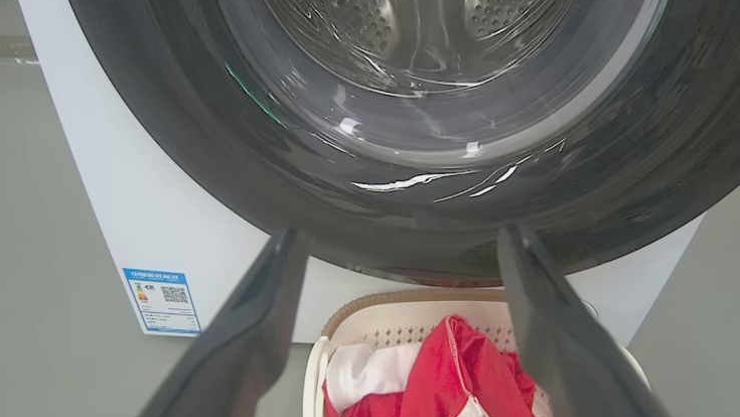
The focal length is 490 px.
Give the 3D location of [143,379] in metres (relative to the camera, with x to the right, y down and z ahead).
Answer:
(-0.259, 0.197, 0.583)

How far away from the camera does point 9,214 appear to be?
2.469 ft

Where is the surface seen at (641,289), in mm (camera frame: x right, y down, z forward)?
(292, 87, 507)

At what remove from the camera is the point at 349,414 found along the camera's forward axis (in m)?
0.492

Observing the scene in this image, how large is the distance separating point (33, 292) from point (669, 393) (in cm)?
84.4

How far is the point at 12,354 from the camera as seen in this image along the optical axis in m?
0.591

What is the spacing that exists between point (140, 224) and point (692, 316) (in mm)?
793

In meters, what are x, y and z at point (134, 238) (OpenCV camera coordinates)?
(-0.236, 0.030, 0.509)

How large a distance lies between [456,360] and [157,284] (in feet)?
1.077

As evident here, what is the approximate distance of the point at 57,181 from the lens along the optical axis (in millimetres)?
817

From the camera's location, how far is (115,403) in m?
0.560

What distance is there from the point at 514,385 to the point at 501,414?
0.034 m

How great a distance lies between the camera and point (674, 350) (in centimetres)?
69.2

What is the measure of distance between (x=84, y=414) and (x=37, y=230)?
31.9 cm

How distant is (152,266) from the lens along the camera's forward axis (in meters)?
0.532

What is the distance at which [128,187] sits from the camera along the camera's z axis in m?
0.473

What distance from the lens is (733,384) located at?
654 mm
